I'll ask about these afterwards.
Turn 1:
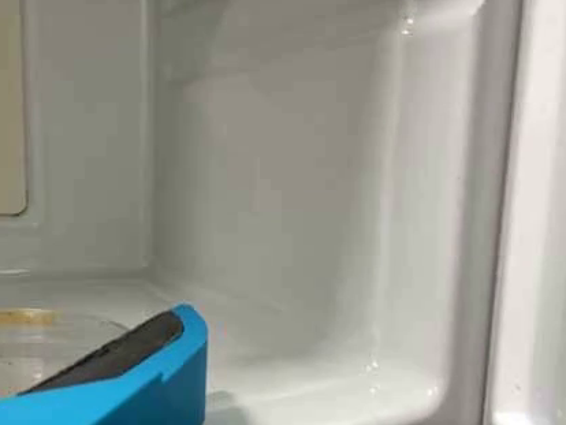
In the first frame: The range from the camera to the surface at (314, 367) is 235 mm.
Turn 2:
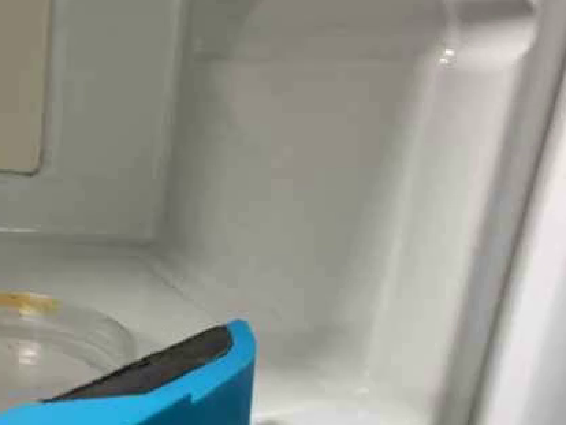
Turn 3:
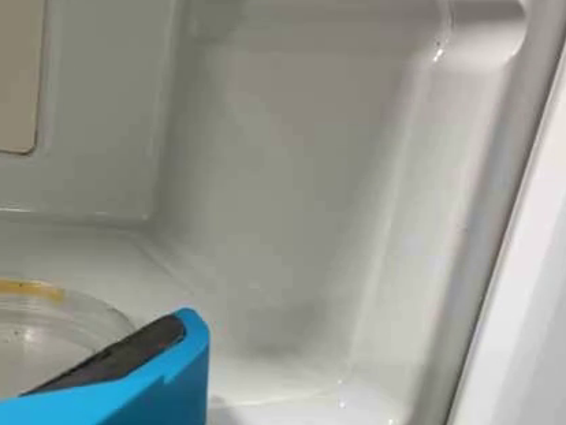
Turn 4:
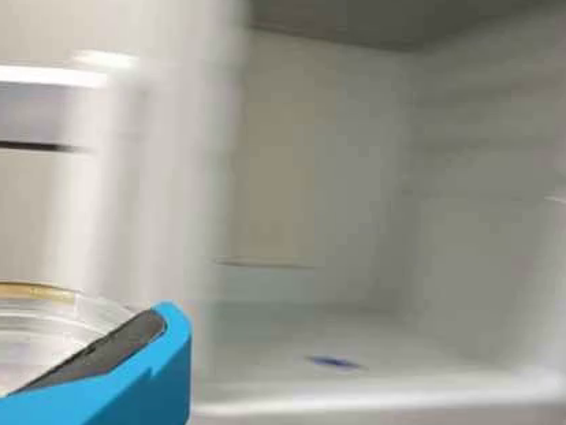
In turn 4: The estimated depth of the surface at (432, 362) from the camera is 479 mm.
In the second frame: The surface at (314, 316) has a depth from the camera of 262 mm.
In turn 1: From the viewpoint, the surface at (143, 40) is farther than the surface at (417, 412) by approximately 182 mm.
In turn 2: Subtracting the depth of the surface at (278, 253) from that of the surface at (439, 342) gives -81 mm.
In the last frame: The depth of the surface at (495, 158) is 530 mm.
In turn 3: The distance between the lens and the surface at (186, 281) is 331 mm.
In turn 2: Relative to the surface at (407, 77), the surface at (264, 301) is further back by 61 mm.
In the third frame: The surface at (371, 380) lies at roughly 228 mm from the camera.
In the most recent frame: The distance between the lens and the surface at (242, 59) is 595 mm.
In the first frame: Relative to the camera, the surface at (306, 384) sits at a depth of 217 mm.
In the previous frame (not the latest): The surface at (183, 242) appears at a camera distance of 360 mm.
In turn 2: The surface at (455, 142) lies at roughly 211 mm from the camera.
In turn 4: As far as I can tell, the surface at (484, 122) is 549 mm from the camera.
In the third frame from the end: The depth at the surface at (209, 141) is 352 mm.
